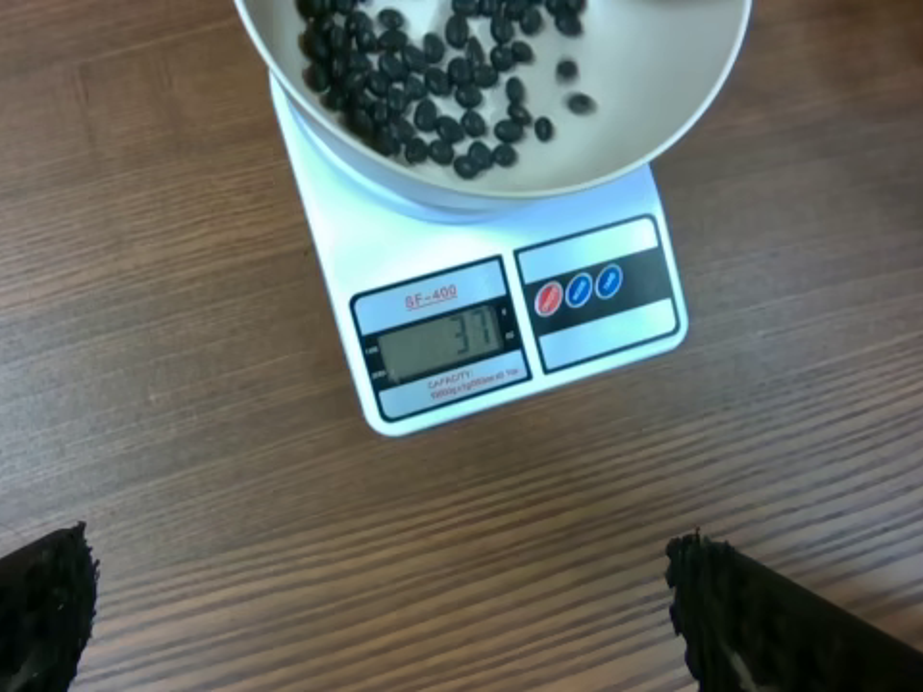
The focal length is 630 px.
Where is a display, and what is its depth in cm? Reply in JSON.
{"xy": [449, 339], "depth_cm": 26.3}
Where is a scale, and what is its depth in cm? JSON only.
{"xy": [500, 304], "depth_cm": 26.5}
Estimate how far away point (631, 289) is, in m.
0.274
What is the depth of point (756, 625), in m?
0.079
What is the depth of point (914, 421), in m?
0.311
